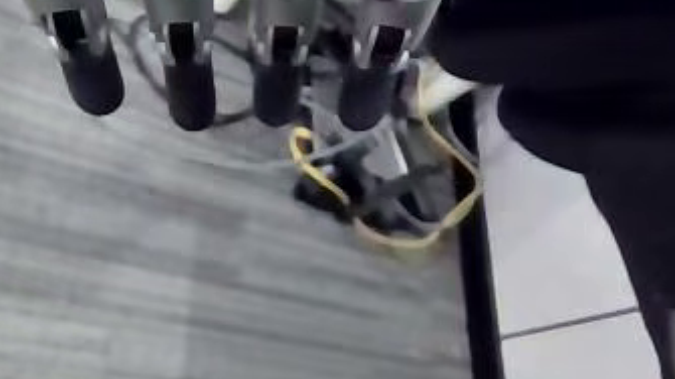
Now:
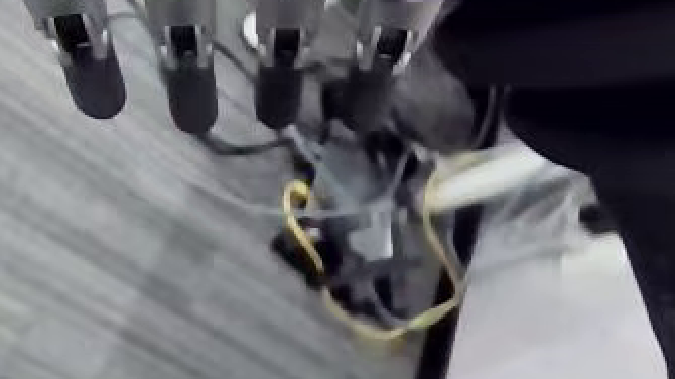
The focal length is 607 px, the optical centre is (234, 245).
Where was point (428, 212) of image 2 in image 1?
[424, 114]
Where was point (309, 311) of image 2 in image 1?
[348, 244]
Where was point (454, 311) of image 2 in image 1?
[479, 199]
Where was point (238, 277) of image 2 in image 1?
[275, 233]
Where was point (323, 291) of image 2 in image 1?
[354, 221]
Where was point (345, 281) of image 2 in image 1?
[372, 205]
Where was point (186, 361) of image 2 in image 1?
[257, 327]
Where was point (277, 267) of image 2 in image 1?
[304, 213]
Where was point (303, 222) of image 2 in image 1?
[317, 164]
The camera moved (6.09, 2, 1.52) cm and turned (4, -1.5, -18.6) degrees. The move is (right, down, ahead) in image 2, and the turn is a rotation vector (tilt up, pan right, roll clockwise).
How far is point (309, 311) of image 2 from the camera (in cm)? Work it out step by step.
Match in image 1: (348, 244)
Lens distortion: small
Corrected for the turn = (348, 244) rotated by (-4, 1.5, 18.6) degrees = (352, 325)
Shift in x = 352 - 309 = 43 px
Pixels from centre = 352 - 234 = 118 px
Depth = (focal length · move right - pixels from centre · move ahead) / shift = (607 · 6.09 - 118 · 1.52) / 43 = (3696.63 - 179.36) / 43 = 3517.27 / 43 = 81.8 cm
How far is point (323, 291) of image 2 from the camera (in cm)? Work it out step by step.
Match in image 1: (354, 221)
Lens distortion: small
Corrected for the turn = (354, 221) rotated by (-4, 1.5, 18.6) degrees = (365, 305)
Shift in x = 365 - 323 = 42 px
Pixels from centre = 365 - 234 = 131 px
Depth = (focal length · move right - pixels from centre · move ahead) / shift = (607 · 6.09 - 131 · 1.52) / 42 = (3696.63 - 199.12) / 42 = 3497.51 / 42 = 83.3 cm
